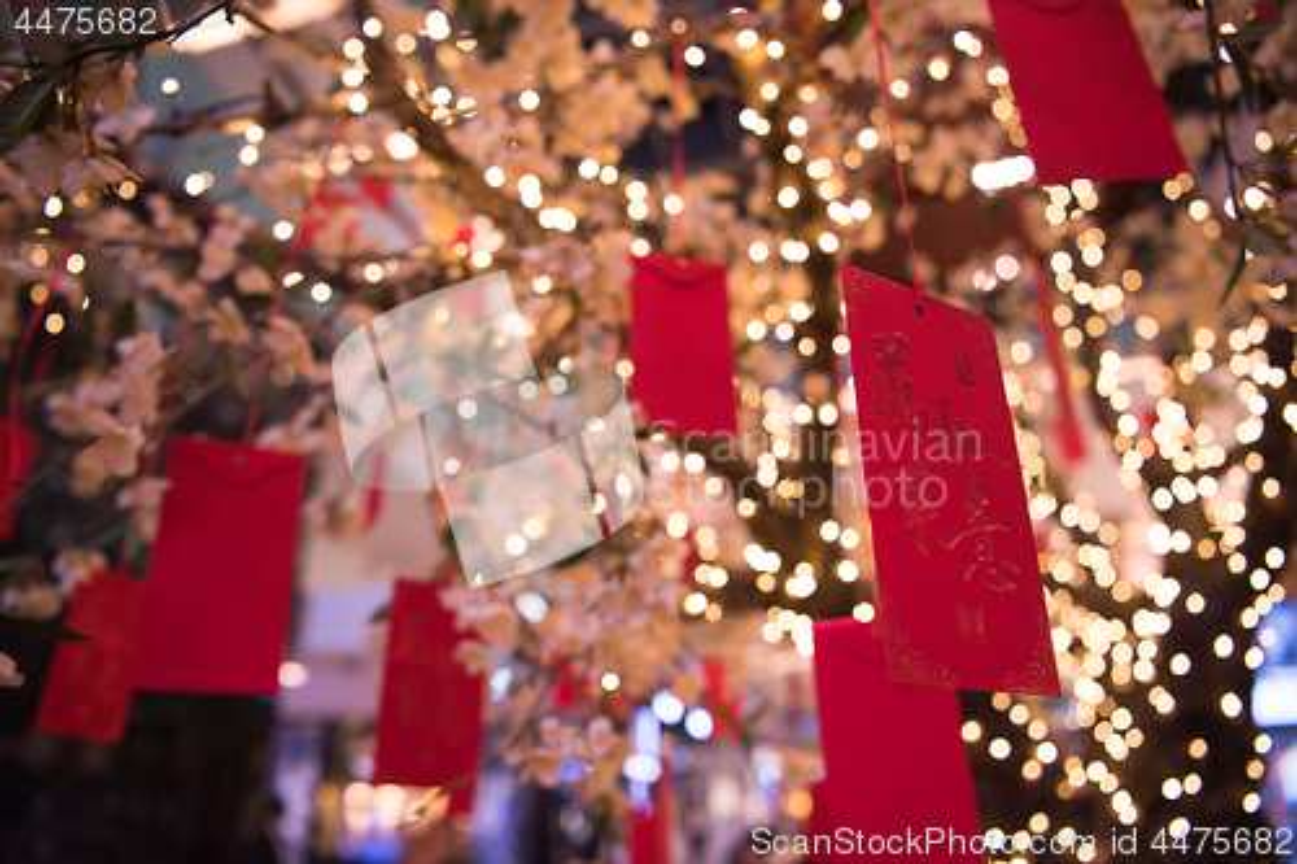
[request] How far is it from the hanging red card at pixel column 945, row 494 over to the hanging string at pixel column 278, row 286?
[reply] 35.5 centimeters
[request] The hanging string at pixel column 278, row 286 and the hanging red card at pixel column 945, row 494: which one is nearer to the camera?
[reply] the hanging red card
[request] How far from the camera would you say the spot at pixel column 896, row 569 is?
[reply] 34.2 centimeters
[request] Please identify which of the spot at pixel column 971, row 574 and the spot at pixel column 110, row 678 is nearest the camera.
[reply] the spot at pixel column 971, row 574
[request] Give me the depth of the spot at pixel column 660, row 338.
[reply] 46.2 centimeters
